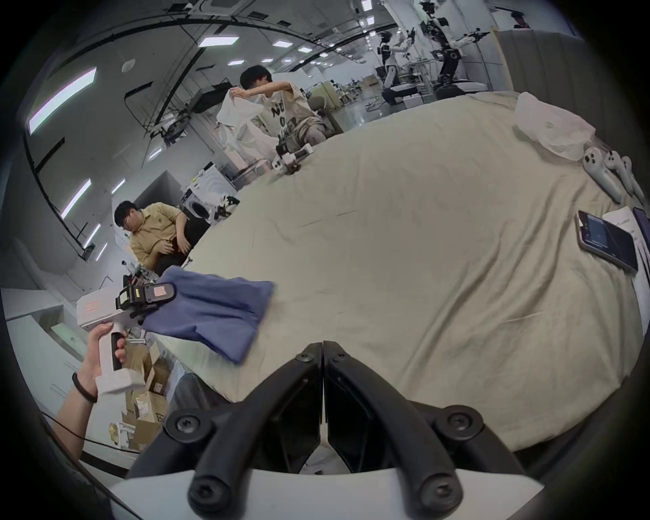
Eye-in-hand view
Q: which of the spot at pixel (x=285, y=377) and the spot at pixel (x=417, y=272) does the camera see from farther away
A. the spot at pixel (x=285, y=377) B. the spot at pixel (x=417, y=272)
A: B
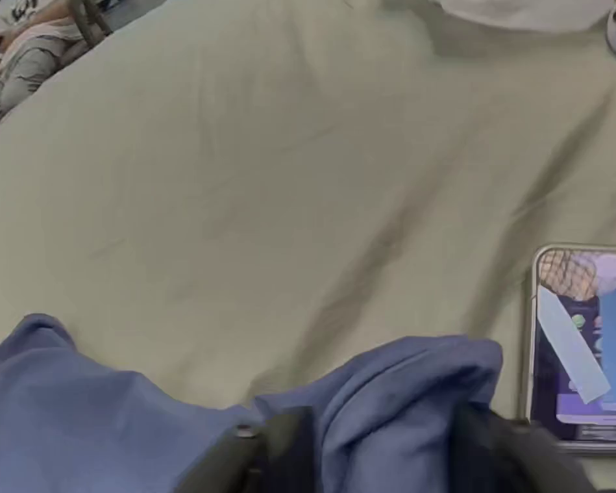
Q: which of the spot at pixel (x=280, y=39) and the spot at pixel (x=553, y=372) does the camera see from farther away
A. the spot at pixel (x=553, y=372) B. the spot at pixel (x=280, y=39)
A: B
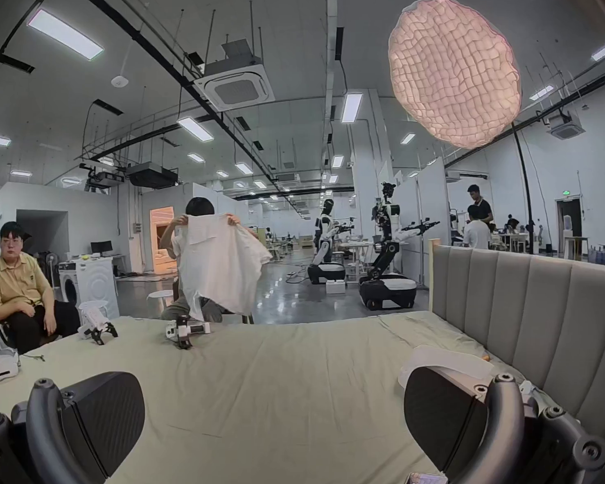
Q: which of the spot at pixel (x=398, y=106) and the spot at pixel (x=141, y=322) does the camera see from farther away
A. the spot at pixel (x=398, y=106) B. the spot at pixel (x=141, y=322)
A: A
